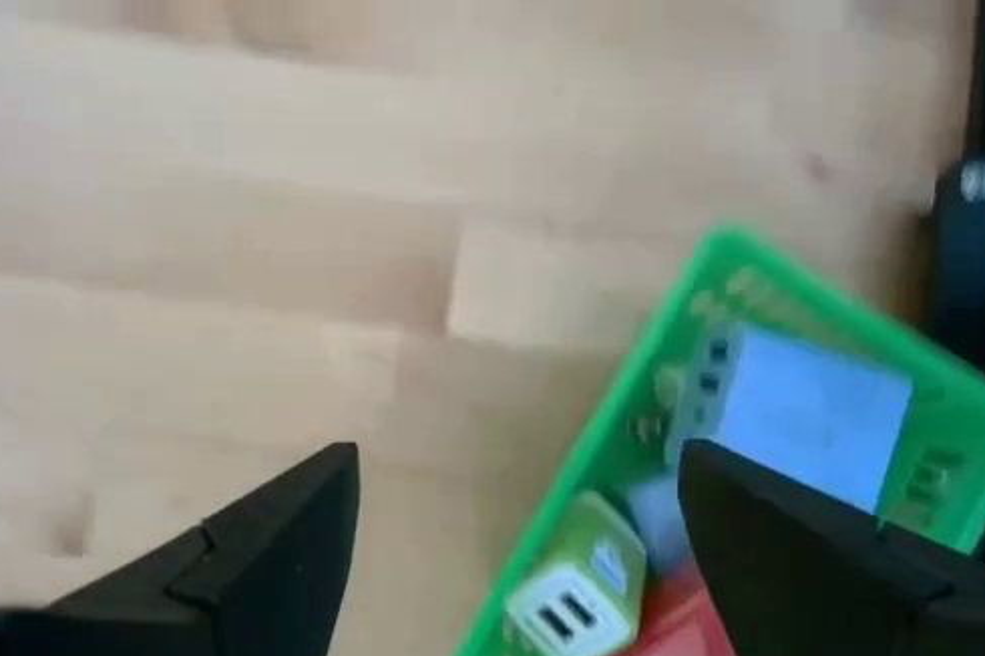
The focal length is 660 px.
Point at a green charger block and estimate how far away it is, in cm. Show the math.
Location: (573, 606)
Opposite edges: (542, 556), (639, 620)
Apparent size = sqrt((639 - 542)**2 + (620 - 556)**2) = 116 px
Real size ~ 3.2 cm
Depth = focal length * real size / apparent size = 660 * 3.2 / 116 = 18.2 cm
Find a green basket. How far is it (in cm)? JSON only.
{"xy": [965, 431], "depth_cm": 20.0}
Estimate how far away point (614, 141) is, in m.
0.246
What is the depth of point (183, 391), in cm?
23.4
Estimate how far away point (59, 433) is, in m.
0.231
